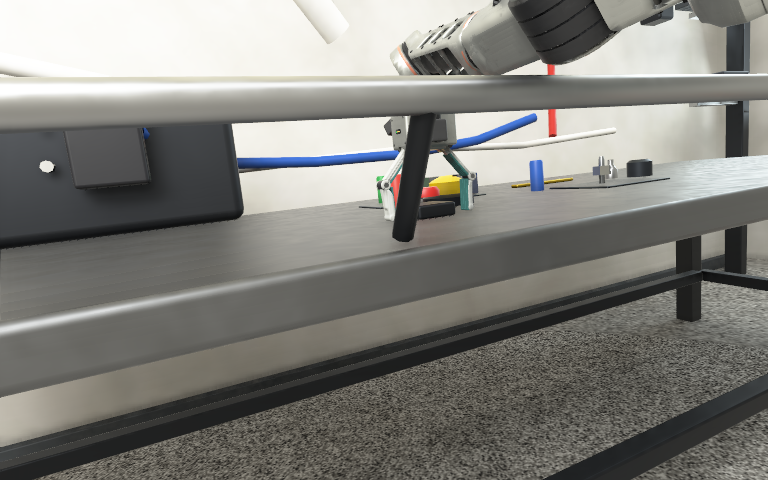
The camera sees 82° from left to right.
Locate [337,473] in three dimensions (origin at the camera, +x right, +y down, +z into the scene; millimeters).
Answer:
(-142, 712, 1355)

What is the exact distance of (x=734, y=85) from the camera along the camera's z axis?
1.891 feet

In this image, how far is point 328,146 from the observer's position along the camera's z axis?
193.6 centimetres

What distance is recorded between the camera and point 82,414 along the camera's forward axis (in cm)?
164.6

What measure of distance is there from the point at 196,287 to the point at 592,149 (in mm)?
2641

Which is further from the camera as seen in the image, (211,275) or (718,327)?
(718,327)

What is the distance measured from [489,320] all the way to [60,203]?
6.251 ft

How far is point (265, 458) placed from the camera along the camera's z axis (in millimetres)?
1467

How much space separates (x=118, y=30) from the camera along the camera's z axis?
158.5cm

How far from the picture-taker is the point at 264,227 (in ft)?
2.99

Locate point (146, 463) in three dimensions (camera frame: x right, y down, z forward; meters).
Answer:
(-0.806, 0.758, 1.507)

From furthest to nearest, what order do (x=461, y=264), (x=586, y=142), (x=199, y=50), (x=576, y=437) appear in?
(x=586, y=142) > (x=199, y=50) > (x=576, y=437) > (x=461, y=264)

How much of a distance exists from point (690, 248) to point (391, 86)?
234.0cm

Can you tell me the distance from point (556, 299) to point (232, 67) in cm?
205.2

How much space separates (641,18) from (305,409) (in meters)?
1.70

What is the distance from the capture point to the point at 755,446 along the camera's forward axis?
1.29 meters

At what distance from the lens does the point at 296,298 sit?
1.389 feet

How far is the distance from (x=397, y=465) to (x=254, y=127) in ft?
4.44

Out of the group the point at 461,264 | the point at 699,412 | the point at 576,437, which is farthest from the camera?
the point at 576,437

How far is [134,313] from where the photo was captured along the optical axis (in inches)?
14.50

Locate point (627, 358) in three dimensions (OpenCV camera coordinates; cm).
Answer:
(104.8, 51.0, 191.2)

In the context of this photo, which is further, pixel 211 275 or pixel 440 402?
pixel 440 402

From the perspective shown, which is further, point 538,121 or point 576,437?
point 538,121
